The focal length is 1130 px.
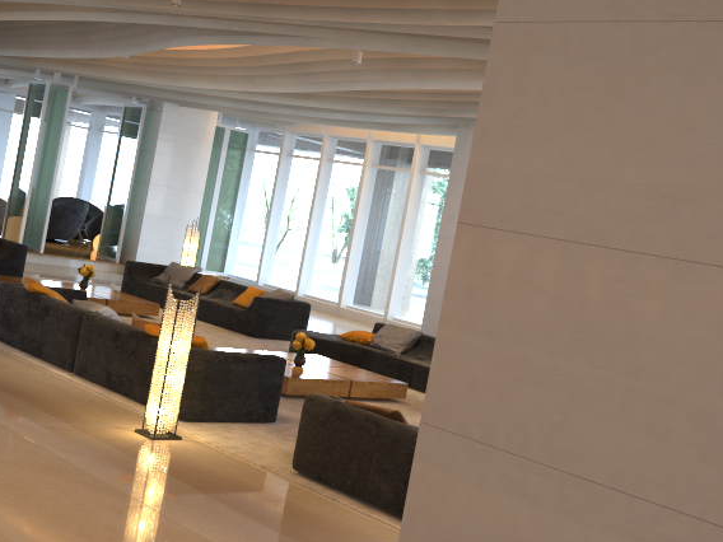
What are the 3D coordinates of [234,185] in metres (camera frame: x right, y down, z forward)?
(-2.70, -1.85, 24.89)

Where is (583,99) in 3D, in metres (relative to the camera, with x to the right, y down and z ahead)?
(0.62, -0.48, 3.14)

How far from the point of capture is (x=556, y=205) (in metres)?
3.17

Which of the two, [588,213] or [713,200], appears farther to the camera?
[588,213]

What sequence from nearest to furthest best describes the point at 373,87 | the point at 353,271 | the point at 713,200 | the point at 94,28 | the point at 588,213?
1. the point at 713,200
2. the point at 588,213
3. the point at 373,87
4. the point at 94,28
5. the point at 353,271

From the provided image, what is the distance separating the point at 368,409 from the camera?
774cm

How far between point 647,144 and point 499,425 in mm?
912

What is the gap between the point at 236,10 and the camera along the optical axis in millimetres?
10543

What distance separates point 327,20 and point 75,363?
3823 millimetres

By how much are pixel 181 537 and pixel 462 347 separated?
329 cm

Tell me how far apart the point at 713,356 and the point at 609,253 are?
0.43 metres

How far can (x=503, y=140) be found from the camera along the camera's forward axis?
3353 mm

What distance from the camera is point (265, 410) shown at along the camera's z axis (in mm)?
9685

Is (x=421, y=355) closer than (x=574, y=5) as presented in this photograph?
No

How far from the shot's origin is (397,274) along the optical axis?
21.0m

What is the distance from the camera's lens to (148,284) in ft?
59.5

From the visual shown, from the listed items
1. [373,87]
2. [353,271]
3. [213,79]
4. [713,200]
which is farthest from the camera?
[353,271]

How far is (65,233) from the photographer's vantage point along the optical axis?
25.9 meters

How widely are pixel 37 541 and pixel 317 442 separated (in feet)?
8.03

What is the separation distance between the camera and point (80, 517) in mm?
6282

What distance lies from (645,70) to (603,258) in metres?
0.52

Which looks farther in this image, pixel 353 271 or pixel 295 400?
pixel 353 271

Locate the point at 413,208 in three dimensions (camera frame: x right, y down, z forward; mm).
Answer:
(962, -1170, 21007)
